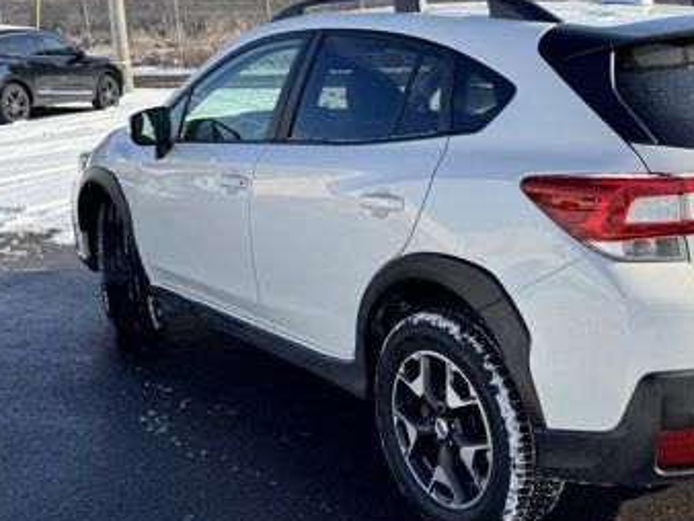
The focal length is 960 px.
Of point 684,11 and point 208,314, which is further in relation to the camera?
point 208,314

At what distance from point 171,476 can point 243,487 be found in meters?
0.32

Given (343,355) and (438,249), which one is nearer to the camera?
(438,249)

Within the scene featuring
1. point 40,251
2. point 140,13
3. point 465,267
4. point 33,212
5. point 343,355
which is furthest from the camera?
point 140,13

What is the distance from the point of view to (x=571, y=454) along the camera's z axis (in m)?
2.75

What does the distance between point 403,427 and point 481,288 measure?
720 mm

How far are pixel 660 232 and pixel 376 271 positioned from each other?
107 centimetres

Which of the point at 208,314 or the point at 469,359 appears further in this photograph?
the point at 208,314

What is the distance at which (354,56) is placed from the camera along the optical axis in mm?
3680

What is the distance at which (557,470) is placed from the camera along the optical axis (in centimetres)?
281

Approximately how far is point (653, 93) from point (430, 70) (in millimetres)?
826

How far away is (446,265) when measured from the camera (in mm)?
2983

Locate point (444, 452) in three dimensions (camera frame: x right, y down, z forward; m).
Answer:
(0.33, 0.65, 3.21)

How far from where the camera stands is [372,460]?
3857mm

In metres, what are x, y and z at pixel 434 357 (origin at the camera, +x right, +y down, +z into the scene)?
(0.29, 0.32, 3.17)

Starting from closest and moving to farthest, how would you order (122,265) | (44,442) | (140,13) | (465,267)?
1. (465,267)
2. (44,442)
3. (122,265)
4. (140,13)

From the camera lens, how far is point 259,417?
4.37m

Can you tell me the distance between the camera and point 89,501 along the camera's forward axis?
146 inches

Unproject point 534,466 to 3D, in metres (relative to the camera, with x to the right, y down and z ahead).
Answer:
(0.58, 0.63, 2.89)

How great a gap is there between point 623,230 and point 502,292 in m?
0.43

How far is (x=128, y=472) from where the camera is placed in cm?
392

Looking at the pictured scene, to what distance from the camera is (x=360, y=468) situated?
3.80 m

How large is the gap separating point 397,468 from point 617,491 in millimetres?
845
